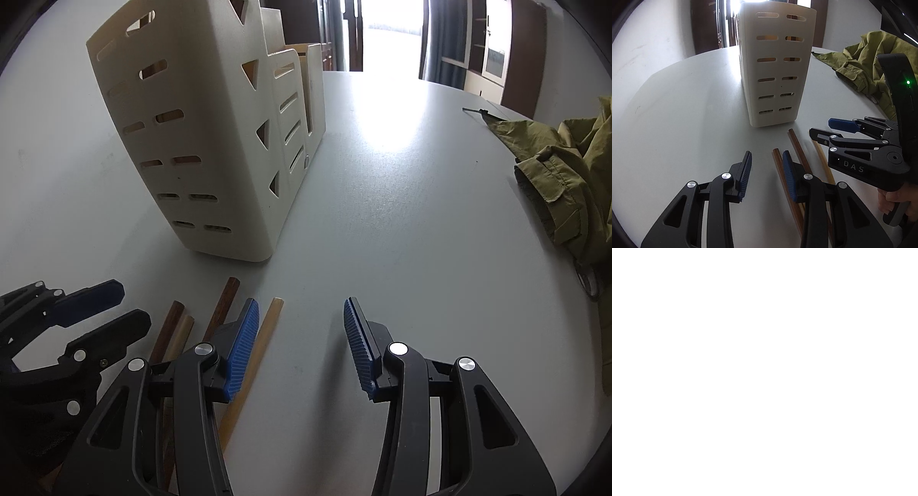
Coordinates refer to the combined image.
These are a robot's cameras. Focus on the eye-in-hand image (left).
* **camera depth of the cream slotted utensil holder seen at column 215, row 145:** 0.085 meters.
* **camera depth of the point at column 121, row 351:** 0.083 meters.
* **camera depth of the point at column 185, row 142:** 0.085 meters.
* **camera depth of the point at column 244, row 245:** 0.137 meters.
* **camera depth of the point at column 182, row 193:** 0.112 meters.
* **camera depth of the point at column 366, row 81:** 0.459 meters.
